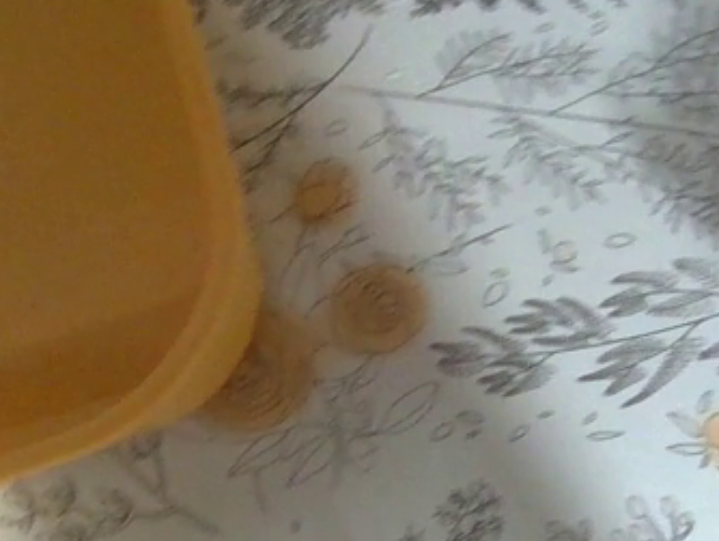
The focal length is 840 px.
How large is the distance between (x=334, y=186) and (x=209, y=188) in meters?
0.071

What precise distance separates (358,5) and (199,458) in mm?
146

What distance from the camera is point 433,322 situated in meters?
0.241

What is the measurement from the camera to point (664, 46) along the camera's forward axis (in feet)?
0.825

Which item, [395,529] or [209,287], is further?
[395,529]

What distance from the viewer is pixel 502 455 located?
22.9 centimetres

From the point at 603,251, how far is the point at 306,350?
9.1 cm

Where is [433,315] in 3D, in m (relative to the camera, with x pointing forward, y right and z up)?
(0.242, 0.022, -0.013)

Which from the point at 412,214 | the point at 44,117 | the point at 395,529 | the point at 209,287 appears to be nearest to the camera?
the point at 209,287

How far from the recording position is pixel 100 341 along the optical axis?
25.1cm

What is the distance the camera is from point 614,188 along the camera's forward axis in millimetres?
243

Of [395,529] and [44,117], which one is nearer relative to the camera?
[395,529]

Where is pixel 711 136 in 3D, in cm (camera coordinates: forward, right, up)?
(24.2, 10.5, 4.0)

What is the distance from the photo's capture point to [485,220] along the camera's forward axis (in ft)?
0.808

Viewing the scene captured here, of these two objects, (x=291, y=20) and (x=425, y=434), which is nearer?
(x=425, y=434)

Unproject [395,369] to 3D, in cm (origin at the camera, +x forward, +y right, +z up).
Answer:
(23.9, 1.0, -2.8)

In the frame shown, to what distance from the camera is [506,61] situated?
258 mm

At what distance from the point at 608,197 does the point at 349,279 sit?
0.080 metres

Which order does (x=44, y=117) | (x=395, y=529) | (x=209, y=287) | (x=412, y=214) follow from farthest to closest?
(x=44, y=117) → (x=412, y=214) → (x=395, y=529) → (x=209, y=287)

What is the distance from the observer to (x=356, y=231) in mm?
251

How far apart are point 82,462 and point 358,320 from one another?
0.088m

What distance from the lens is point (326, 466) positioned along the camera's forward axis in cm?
23.6

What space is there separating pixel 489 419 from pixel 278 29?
0.451 ft
